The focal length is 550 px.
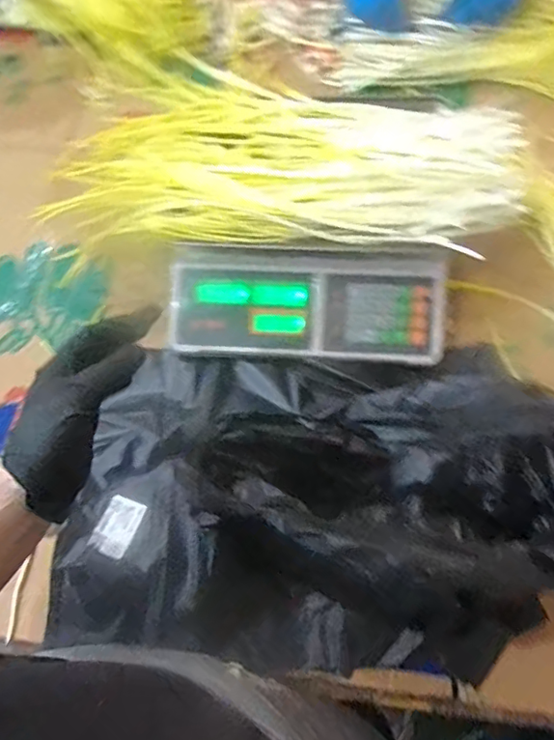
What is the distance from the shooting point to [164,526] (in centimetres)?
56.9

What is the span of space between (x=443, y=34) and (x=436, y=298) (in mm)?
496

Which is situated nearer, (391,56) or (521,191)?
(521,191)

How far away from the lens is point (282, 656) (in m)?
0.526

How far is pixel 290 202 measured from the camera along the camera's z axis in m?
0.608

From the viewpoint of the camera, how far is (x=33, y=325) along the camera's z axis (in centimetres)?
69.1

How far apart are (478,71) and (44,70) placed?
696 millimetres

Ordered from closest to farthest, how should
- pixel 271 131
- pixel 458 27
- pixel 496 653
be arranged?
pixel 496 653
pixel 271 131
pixel 458 27

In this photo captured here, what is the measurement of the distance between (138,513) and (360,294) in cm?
34.4

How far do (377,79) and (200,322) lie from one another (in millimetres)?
504

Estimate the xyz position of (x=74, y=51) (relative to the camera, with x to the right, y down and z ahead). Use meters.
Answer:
(-0.339, -0.533, 0.917)

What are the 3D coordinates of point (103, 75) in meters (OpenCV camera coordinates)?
(-0.291, -0.494, 0.921)

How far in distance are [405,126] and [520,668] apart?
22.39 inches

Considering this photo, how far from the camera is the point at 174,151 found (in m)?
0.648

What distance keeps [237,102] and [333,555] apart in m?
0.520

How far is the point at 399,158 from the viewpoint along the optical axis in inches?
24.04

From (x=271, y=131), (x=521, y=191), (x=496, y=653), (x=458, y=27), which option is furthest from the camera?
(x=458, y=27)

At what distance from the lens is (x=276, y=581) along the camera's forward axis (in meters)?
0.543

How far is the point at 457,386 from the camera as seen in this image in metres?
0.536

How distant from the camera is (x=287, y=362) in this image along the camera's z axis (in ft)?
2.104

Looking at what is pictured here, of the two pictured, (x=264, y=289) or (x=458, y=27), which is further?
(x=458, y=27)

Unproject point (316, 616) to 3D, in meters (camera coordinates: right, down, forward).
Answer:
(0.038, 0.240, 0.532)

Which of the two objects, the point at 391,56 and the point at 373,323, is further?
the point at 391,56
